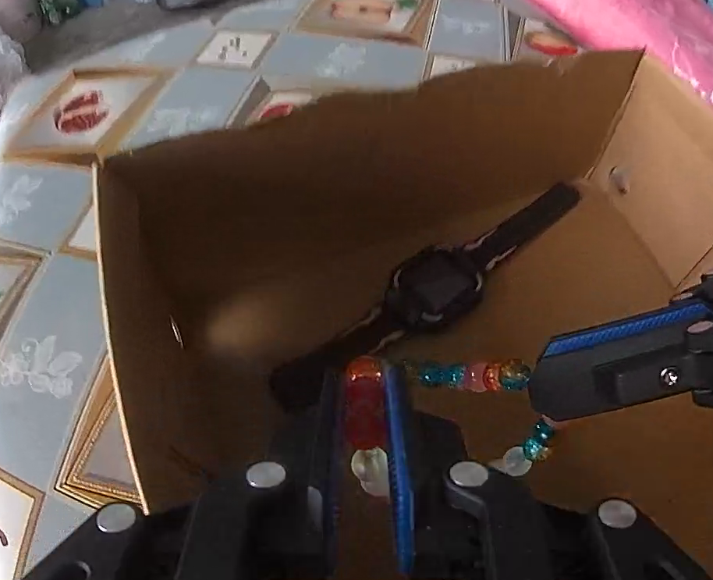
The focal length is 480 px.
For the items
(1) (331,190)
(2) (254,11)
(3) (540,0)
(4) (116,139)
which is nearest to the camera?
(1) (331,190)

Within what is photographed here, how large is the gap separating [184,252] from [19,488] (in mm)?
163

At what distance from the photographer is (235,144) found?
18.8 centimetres

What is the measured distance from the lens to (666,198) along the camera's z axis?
0.844 feet

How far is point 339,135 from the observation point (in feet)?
0.683

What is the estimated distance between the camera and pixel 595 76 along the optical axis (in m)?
0.234

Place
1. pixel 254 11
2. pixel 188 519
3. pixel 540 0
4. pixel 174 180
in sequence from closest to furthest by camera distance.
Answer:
pixel 188 519 → pixel 174 180 → pixel 254 11 → pixel 540 0

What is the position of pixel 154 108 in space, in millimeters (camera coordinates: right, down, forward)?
(-168, -149, 353)

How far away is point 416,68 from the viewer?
15.26 inches

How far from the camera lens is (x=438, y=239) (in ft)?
0.930

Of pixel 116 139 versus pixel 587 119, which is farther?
pixel 116 139

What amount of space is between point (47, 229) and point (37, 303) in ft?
0.200

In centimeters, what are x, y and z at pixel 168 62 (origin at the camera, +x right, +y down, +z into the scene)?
(-17.7, -21.2, 38.9)

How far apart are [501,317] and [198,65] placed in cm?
33.8

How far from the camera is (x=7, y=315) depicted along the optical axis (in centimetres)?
24.8

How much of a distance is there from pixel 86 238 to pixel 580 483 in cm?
32.9

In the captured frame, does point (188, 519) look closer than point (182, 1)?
Yes

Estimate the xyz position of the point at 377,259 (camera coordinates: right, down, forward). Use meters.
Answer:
(0.012, -0.017, 0.275)

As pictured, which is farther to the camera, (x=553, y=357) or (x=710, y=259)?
(x=710, y=259)

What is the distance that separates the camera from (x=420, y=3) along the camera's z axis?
1.499ft

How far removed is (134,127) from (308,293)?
21.4 cm

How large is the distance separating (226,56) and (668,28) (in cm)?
50.3

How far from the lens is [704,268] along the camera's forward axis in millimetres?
245
